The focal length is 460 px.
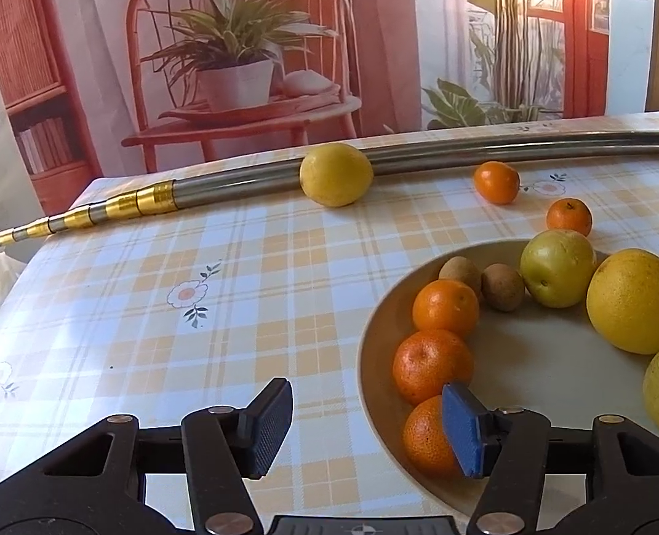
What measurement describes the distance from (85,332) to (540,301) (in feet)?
1.01

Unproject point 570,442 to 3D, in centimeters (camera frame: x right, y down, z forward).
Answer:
(5.2, 3.8, 8.5)

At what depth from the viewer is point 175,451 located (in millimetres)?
91

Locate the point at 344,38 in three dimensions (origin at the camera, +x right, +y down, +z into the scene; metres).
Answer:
(0.021, -0.401, 0.736)

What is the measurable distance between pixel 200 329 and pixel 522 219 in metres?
0.26

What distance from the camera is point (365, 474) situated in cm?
19.4

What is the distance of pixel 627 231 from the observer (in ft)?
1.03

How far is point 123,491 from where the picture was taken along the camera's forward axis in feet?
0.21

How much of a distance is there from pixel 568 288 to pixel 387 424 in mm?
129

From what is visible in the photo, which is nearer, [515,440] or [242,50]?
[515,440]

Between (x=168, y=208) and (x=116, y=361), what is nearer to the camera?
(x=116, y=361)

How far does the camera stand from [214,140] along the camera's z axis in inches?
33.16

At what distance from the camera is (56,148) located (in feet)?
2.68

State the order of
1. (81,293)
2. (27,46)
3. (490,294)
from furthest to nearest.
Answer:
(27,46) → (81,293) → (490,294)

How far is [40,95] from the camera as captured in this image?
0.75 m

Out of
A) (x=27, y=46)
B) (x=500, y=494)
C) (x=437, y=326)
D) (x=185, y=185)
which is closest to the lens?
(x=500, y=494)

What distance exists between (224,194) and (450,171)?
0.713 ft

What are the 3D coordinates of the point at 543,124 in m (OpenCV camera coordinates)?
(0.273, -0.188, 0.531)

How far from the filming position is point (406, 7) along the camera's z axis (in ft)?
2.29

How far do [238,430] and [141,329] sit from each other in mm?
229

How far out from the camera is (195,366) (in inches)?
10.43

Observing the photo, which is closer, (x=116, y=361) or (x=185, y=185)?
(x=116, y=361)

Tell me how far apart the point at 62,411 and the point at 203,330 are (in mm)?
110
